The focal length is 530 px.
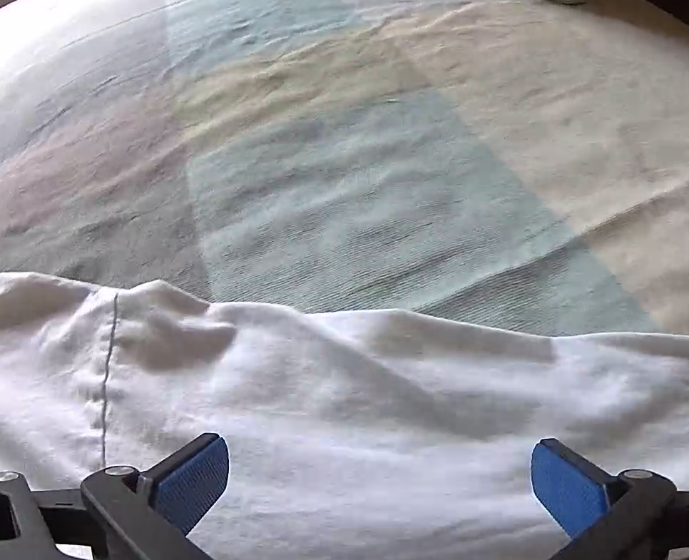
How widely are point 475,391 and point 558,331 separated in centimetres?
4.6

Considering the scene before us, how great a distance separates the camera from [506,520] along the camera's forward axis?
0.521 ft

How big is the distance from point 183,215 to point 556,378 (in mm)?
211

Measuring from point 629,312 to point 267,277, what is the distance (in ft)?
0.542

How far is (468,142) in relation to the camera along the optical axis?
301 millimetres

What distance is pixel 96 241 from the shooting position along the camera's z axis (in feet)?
0.930

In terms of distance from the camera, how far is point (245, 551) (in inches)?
6.46

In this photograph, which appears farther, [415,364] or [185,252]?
[185,252]

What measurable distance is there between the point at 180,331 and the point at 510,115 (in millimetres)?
234

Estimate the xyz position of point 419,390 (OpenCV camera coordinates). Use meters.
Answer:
(0.028, 0.042, 0.198)

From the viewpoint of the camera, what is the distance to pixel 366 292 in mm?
234

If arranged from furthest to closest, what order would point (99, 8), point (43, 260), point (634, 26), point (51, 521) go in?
1. point (99, 8)
2. point (634, 26)
3. point (43, 260)
4. point (51, 521)

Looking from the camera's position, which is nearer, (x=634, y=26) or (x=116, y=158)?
(x=116, y=158)

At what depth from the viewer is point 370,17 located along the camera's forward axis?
0.434 meters

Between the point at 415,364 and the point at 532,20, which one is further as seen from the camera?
the point at 532,20

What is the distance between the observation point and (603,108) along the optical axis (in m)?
0.310

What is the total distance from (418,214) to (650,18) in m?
0.378

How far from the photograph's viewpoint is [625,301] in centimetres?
21.0

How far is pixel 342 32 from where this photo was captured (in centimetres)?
41.8

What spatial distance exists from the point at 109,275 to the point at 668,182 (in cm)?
31.1

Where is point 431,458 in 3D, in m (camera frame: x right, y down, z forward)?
(0.030, 0.063, 0.180)

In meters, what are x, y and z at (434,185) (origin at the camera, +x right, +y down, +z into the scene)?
(0.047, -0.051, 0.278)

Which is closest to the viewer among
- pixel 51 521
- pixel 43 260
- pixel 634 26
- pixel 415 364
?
pixel 51 521
